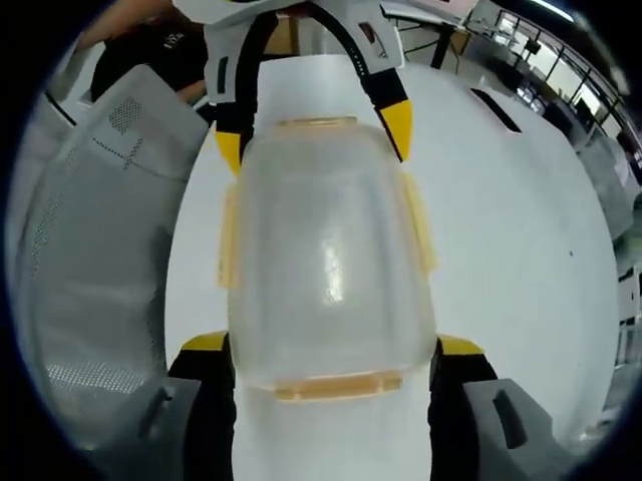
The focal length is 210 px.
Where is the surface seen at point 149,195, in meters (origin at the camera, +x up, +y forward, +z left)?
(0.057, 0.182, 0.214)

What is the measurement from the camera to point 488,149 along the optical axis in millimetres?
238

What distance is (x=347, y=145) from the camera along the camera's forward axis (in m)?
0.15

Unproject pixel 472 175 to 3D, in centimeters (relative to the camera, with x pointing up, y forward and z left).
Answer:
(8.7, 21.5, -18.3)

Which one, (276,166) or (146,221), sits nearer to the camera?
(276,166)

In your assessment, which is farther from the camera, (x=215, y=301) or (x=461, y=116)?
(x=461, y=116)

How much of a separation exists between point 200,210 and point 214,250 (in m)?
0.05

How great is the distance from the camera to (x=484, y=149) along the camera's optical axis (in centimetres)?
23.6

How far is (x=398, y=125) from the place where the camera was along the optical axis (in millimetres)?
109

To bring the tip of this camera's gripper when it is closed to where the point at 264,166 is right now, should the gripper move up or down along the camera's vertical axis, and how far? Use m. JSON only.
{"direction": "up", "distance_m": 0.110}

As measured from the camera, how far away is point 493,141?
24.7 centimetres

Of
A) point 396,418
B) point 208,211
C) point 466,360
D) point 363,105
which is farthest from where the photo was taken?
point 363,105

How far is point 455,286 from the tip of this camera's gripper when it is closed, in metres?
0.12

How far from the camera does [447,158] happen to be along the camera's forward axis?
22.3cm

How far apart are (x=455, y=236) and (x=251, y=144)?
20.3 centimetres

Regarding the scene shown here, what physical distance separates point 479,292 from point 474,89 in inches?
18.61

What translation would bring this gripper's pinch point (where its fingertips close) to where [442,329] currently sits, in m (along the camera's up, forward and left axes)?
(-0.020, 0.029, -0.089)

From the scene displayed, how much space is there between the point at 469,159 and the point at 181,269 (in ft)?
1.22

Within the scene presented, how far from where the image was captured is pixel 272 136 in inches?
5.62

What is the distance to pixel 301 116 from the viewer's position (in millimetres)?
245

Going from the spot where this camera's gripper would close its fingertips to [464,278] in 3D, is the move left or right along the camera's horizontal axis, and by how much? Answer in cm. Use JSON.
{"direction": "right", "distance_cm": 11.9}

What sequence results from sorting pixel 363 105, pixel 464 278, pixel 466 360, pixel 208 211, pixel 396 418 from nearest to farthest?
pixel 466 360 < pixel 396 418 < pixel 464 278 < pixel 208 211 < pixel 363 105

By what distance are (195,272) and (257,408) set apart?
138 mm

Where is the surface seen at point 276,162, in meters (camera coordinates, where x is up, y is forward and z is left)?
(0.058, 0.141, 0.038)

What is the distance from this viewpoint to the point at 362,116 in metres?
0.24

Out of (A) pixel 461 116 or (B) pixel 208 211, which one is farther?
(A) pixel 461 116

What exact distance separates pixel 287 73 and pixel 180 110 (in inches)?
8.37
